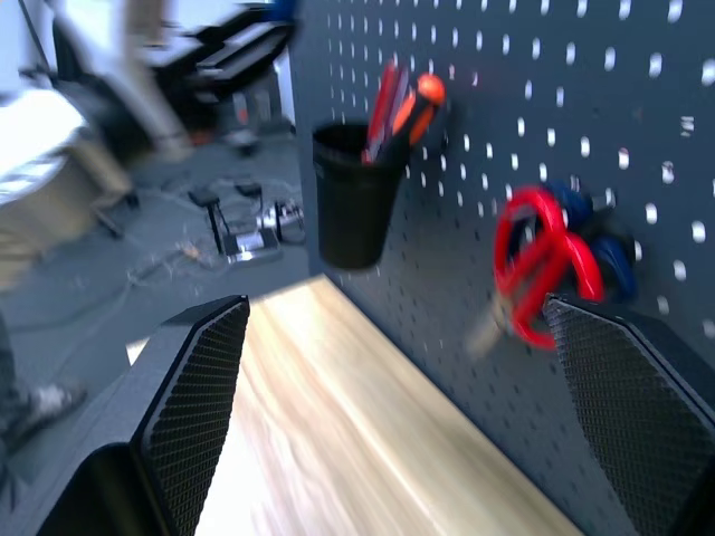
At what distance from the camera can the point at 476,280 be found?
1.187ft

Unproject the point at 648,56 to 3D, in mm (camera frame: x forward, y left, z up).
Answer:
(201, -137, 98)

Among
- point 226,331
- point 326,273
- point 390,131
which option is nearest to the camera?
point 226,331

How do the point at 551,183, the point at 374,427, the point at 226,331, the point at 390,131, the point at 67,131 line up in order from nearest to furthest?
the point at 226,331 → the point at 67,131 → the point at 551,183 → the point at 390,131 → the point at 374,427

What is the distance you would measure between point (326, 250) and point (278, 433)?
20.6 centimetres

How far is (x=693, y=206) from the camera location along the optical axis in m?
0.206

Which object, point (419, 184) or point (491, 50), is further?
point (419, 184)

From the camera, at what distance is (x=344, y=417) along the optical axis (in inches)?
18.30

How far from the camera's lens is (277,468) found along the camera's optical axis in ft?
1.375

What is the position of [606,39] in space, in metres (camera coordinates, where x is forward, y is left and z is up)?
(0.214, -0.125, 0.112)

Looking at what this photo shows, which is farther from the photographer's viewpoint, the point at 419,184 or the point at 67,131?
the point at 419,184

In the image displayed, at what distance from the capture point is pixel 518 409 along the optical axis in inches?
15.00

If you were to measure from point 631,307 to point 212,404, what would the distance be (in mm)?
252

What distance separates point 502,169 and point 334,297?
37.5cm

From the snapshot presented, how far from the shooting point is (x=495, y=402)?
0.407 meters

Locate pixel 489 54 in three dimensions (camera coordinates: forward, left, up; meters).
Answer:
(0.276, -0.087, 0.135)

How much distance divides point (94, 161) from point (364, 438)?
35.0 cm

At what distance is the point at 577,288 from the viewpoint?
9.63 inches

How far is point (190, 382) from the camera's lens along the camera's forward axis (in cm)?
7.2

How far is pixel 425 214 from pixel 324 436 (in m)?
0.243

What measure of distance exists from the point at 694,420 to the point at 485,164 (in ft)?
0.879

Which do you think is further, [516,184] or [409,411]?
[409,411]

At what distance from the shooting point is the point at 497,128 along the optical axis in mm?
289
